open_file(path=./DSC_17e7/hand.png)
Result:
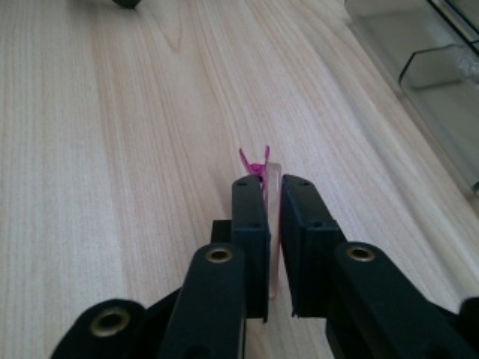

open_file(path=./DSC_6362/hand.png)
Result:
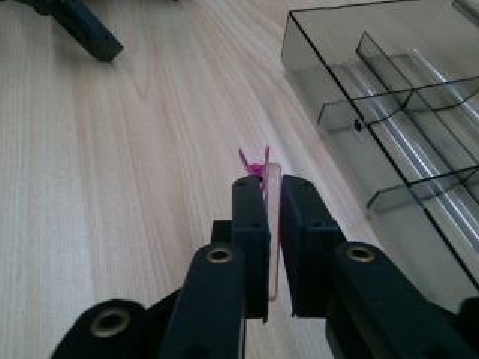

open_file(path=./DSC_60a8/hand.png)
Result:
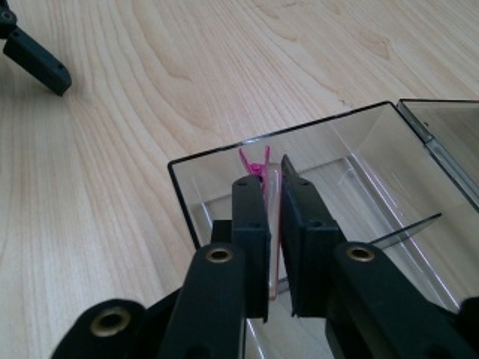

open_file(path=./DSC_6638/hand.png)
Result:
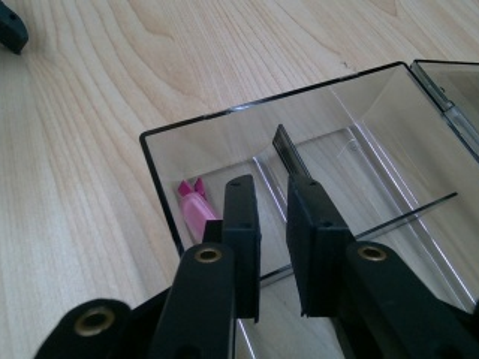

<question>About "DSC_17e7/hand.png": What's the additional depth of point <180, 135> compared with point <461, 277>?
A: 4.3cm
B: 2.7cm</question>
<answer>B</answer>
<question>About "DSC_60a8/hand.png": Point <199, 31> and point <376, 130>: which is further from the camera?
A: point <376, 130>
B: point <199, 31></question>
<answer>B</answer>
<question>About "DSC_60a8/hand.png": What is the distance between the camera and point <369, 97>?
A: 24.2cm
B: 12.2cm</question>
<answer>A</answer>
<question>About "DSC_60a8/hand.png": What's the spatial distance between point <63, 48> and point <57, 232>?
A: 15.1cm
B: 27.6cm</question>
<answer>A</answer>
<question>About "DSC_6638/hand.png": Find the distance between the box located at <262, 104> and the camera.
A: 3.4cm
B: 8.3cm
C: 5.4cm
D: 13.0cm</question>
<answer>D</answer>
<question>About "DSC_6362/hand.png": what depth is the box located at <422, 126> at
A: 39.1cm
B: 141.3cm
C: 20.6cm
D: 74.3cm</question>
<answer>C</answer>
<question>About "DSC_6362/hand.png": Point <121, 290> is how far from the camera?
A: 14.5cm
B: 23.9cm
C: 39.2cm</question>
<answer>A</answer>
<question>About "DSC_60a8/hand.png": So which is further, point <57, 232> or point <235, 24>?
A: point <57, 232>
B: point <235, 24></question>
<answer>B</answer>
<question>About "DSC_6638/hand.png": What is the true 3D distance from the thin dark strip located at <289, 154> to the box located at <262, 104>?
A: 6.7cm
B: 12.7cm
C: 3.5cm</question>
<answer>C</answer>
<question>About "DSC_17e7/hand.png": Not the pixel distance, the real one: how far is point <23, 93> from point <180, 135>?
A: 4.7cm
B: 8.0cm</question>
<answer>B</answer>
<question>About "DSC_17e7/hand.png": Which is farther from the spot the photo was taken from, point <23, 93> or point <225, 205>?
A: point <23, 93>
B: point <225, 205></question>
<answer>A</answer>
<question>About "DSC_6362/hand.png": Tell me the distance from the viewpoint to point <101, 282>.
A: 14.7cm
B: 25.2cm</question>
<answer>A</answer>
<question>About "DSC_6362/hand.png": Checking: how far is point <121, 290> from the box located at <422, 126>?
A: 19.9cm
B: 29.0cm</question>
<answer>A</answer>
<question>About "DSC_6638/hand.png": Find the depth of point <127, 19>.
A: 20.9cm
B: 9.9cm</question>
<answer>A</answer>
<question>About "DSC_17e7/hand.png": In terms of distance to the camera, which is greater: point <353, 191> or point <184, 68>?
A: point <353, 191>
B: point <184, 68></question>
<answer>B</answer>
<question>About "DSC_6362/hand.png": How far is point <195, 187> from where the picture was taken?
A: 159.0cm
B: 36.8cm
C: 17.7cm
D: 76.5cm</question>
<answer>C</answer>
